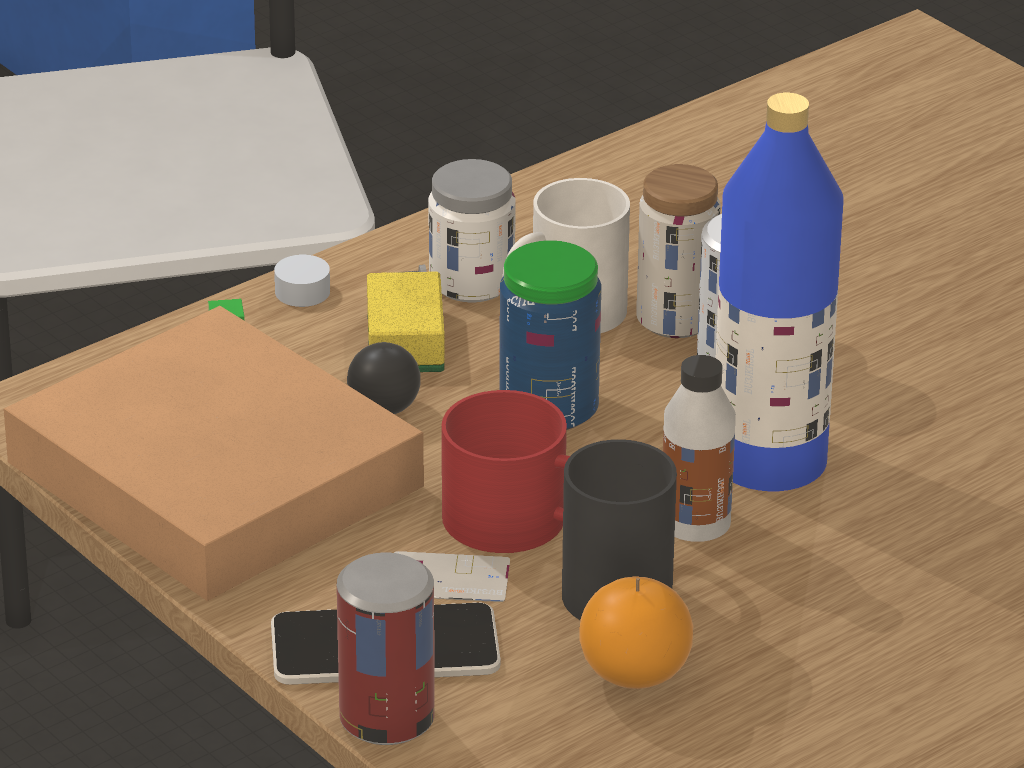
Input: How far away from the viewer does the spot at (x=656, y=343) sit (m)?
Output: 3.15 m
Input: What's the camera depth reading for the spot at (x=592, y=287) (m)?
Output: 2.99 m
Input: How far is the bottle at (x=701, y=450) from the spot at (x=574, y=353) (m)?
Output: 0.17 m
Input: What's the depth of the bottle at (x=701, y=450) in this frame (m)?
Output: 2.89 m
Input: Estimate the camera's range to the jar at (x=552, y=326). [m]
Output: 2.99 m
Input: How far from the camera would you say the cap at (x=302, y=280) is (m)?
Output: 3.19 m
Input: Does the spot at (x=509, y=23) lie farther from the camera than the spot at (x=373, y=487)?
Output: yes
